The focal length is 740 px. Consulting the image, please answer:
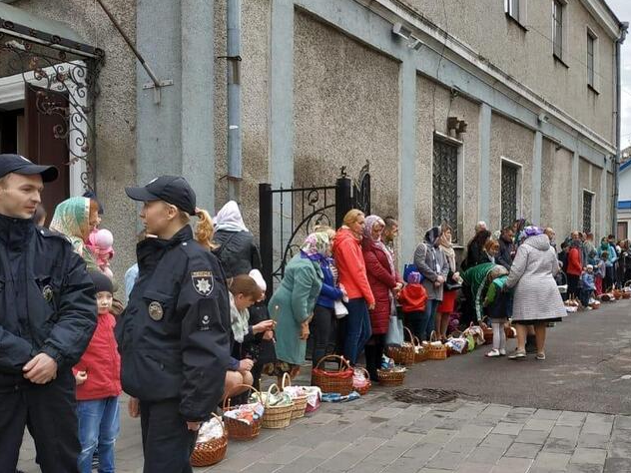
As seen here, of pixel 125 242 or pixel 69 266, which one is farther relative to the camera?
pixel 125 242

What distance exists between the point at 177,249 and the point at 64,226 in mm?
1635

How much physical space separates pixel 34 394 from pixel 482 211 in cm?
1244

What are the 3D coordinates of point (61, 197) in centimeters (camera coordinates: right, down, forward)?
(-282, -43, 838)

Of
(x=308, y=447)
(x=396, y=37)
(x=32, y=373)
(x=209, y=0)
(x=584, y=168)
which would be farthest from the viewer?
(x=584, y=168)

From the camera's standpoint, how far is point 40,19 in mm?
7859

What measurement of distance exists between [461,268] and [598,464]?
7.17m

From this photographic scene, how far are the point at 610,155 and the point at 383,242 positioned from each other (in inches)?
743

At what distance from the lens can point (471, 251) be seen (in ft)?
37.5

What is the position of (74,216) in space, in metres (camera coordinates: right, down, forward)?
(-1.45, -0.12, 4.53)

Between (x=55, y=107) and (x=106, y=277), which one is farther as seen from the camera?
(x=55, y=107)

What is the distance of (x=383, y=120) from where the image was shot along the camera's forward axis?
449 inches

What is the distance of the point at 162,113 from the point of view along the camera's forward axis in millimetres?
7653

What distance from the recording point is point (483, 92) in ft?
48.6

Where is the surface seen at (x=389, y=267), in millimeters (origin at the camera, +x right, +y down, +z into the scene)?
(833, 354, 8199)

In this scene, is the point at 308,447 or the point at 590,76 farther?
the point at 590,76

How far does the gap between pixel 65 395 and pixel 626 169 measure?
50.6 m

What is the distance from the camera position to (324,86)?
1007 cm

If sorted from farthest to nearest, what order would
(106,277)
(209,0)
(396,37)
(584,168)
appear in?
(584,168), (396,37), (209,0), (106,277)

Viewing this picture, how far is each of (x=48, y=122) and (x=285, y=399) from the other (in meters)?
4.50

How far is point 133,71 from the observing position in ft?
26.1

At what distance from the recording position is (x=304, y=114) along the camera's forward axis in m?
9.59

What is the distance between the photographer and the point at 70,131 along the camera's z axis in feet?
26.7
